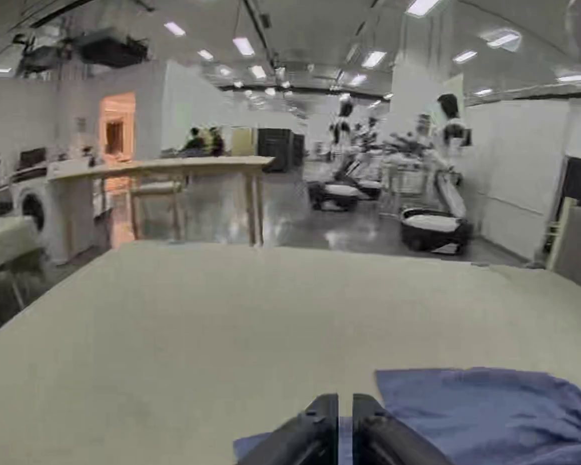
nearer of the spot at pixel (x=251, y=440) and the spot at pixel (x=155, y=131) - The spot at pixel (x=251, y=440).
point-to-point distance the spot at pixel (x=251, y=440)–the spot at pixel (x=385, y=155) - 4.68 m.
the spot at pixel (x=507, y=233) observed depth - 2.50 m.
